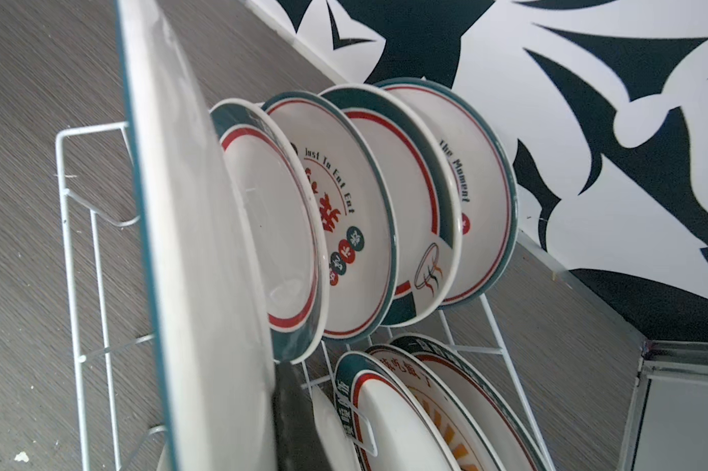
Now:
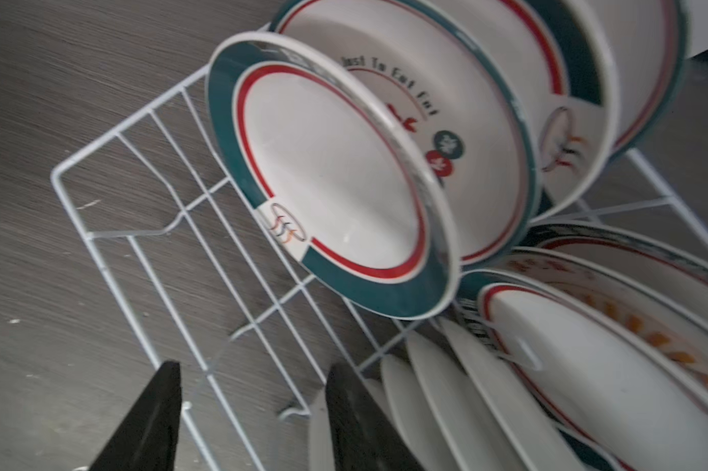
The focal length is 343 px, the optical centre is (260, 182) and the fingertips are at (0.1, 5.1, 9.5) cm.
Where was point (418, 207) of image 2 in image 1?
[317, 273]
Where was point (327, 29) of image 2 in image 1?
[299, 124]
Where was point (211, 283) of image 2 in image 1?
[139, 285]
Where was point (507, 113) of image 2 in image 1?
[389, 231]
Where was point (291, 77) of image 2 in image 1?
[262, 144]
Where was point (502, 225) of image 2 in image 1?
[369, 314]
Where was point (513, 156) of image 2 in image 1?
[386, 264]
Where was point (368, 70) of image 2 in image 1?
[318, 163]
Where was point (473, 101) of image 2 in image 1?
[372, 214]
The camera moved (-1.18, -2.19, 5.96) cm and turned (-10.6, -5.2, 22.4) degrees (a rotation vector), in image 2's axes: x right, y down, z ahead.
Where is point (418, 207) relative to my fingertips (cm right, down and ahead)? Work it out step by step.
In image 1: (317, 273)
Lens distortion: small
Corrected for the turn = (317, 273) rotated by (10.6, 5.2, -22.4) degrees = (365, 176)
Shift in x = 365 - 418 = -53 px
Pixels from centre = 365 - 260 = 105 px
Depth = (focal length × move right - pixels from centre × move ahead) / shift = (343 × (-1.18) - 105 × 5.96) / (-53) = (-404.74 - 625.8) / (-53) = -1030.54 / (-53) = 19.4 cm
Right of the camera = (x - centre x) × depth / focal length = (418 - 260) × 19.4 / 343 = 8.9 cm
Down from the camera = (y - centre y) × depth / focal length = (207 - 182) × 19.4 / 343 = 1.4 cm
Offset = (right, down, depth) - fingertips = (8.9, 1.4, 19.4) - (0.1, 5.1, 9.5) = (8.8, -3.7, 9.9) cm
Would the fingertips close on that exact spot? no
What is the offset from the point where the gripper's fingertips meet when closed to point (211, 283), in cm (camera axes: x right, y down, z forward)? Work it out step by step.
In image 1: (139, 285)
Lens distortion: small
Corrected for the turn = (139, 285) rotated by (10.6, 5.2, -22.4) degrees = (210, 248)
Shift in y = 248 - 283 = -35 px
Pixels from centre = 248 - 182 = 66 px
Depth = (focal length × move down - pixels from centre × move ahead) / shift = (343 × (-2.19) - 66 × 5.96) / (-35) = (-751.17 - 393.36) / (-35) = -1144.53 / (-35) = 32.7 cm
Right of the camera ≈ -4.6 cm
Down from the camera ≈ 9.0 cm
Offset = (right, down, depth) - fingertips = (-4.6, 9.0, 32.7) - (0.1, 5.1, 9.5) = (-4.7, 3.9, 23.2) cm
Would the fingertips close on that exact spot? no
